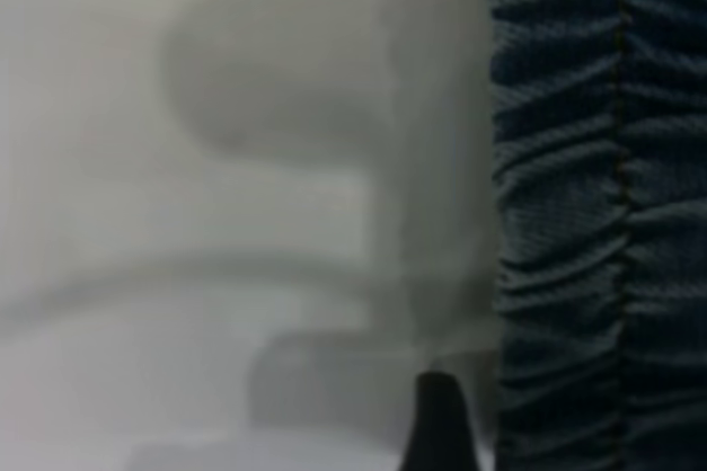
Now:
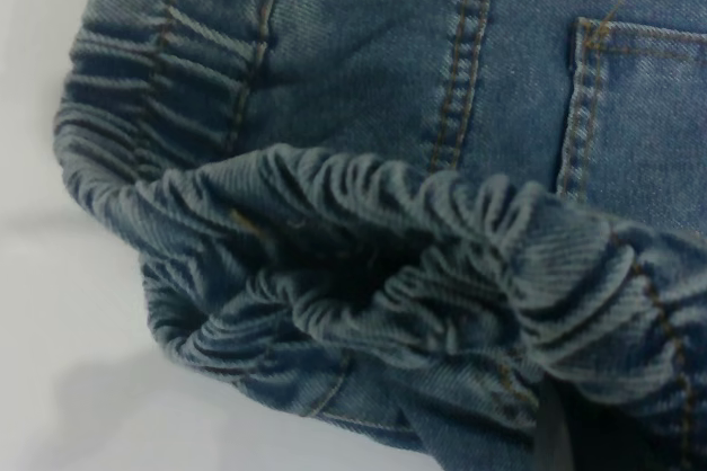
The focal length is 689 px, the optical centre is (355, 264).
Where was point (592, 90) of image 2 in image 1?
out of view
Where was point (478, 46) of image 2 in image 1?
out of view
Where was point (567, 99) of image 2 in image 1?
out of view
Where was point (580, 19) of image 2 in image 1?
out of view
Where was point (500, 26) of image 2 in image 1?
out of view
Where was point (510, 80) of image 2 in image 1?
out of view
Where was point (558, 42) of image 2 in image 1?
out of view
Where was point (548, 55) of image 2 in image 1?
out of view
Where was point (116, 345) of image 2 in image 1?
out of view
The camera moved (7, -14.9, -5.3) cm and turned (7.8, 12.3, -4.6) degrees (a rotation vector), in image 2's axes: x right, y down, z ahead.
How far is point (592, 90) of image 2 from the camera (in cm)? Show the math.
Match in image 1: out of view, so can't triangulate
Depth ≈ 16.5 cm
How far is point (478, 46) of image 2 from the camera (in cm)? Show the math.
Match in image 1: out of view, so can't triangulate
Depth ≈ 16.5 cm
